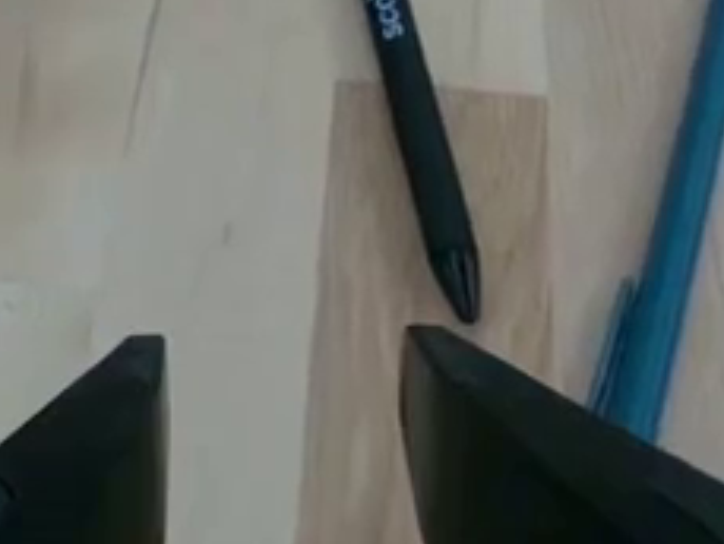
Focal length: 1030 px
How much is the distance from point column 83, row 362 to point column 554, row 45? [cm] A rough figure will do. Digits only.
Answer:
13
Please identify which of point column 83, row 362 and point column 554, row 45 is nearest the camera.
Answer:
point column 83, row 362
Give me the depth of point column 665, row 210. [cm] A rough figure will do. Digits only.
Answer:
22
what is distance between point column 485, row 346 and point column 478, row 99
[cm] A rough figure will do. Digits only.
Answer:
6
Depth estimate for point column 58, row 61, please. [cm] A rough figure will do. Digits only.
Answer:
23
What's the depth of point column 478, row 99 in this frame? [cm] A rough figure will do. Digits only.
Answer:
23
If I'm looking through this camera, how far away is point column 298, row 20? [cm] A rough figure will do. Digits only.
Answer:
24
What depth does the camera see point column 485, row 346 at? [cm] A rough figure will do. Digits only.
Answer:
21
